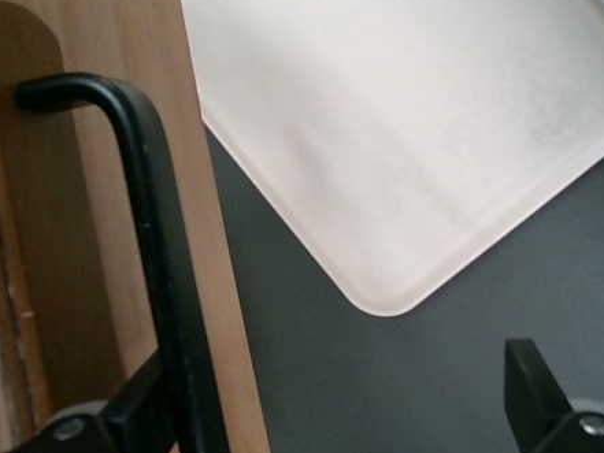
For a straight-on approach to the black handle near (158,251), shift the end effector 42 mm to the left and 37 mm up.
